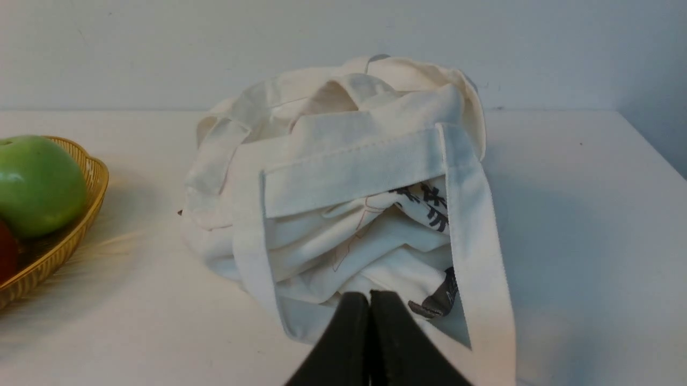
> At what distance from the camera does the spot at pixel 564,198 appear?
about 43.8 cm
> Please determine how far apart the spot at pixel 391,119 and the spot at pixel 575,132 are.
about 35.4 cm
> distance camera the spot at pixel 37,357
about 30.6 cm
